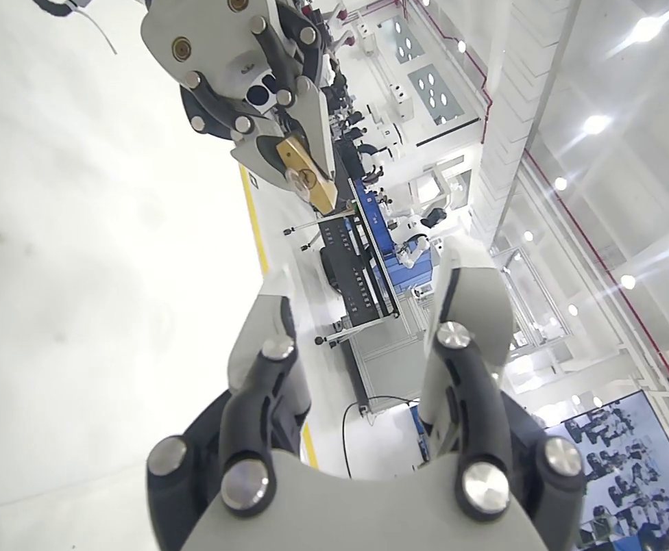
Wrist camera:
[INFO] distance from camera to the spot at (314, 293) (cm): 333
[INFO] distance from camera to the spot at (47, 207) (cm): 25
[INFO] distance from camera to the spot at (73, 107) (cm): 31
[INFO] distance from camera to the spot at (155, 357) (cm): 30
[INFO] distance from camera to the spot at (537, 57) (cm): 340
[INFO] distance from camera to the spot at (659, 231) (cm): 312
